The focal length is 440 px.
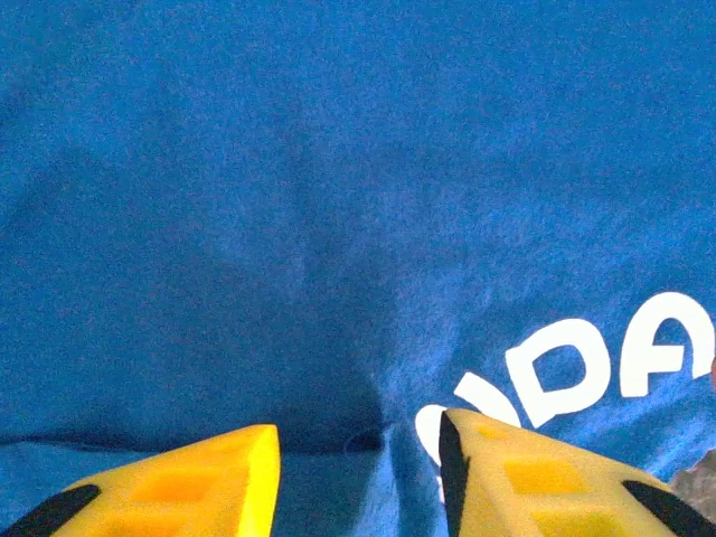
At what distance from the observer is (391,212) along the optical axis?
4.61 inches

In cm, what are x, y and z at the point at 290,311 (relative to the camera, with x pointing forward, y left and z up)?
(11.6, 1.6, -1.1)

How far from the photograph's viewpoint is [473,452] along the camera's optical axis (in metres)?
0.072

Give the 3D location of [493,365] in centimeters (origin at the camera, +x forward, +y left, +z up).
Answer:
(12.1, -3.9, -2.6)

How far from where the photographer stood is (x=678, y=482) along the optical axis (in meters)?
0.129

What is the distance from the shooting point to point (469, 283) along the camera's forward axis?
0.391 feet

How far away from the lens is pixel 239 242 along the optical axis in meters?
0.114

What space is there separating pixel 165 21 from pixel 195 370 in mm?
88

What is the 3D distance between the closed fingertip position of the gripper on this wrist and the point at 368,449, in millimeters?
32

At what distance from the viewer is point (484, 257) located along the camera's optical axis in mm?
118

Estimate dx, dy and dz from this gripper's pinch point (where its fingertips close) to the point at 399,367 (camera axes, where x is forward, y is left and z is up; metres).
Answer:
(0.027, -0.012, 0.008)

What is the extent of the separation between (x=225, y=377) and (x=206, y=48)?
0.084m

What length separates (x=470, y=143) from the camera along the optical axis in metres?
0.114

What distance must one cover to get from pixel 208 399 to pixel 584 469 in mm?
89

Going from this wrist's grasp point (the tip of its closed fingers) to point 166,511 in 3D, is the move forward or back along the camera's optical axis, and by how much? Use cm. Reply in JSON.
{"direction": "back", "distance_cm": 3.5}

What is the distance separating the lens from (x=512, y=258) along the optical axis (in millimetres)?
118

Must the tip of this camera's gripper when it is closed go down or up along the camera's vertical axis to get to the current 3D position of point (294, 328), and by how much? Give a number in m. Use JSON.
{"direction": "up", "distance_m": 0.019}

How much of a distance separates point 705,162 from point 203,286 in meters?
0.138

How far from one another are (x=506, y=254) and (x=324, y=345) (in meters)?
0.054

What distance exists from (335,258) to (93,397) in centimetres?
7.2

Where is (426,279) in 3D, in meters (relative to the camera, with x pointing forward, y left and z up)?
(0.118, -0.020, -0.003)

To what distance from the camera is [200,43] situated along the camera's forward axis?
108mm
